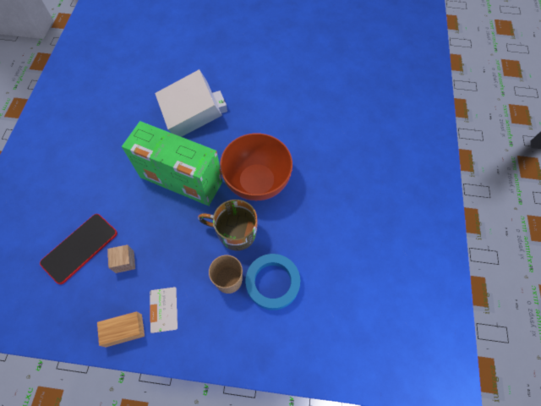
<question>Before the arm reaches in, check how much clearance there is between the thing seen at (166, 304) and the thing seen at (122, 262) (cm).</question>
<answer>6 cm</answer>
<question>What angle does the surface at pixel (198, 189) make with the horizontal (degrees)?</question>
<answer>90 deg</answer>
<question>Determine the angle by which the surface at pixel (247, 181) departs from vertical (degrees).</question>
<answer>90 deg</answer>
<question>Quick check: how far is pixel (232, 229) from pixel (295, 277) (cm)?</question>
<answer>18 cm</answer>
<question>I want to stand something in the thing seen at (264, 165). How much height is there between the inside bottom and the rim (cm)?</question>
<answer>7 cm</answer>
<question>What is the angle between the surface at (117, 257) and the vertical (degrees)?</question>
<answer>90 deg</answer>
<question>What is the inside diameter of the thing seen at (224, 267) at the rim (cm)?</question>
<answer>6 cm</answer>
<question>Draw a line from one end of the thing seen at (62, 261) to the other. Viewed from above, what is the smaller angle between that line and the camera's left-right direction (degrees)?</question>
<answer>49 deg</answer>
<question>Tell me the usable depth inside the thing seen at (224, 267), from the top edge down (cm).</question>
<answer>7 cm</answer>
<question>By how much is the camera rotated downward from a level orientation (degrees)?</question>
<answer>65 deg</answer>
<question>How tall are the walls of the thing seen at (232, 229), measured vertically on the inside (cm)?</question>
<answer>7 cm</answer>
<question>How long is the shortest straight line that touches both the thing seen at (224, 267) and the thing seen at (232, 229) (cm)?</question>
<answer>3 cm</answer>
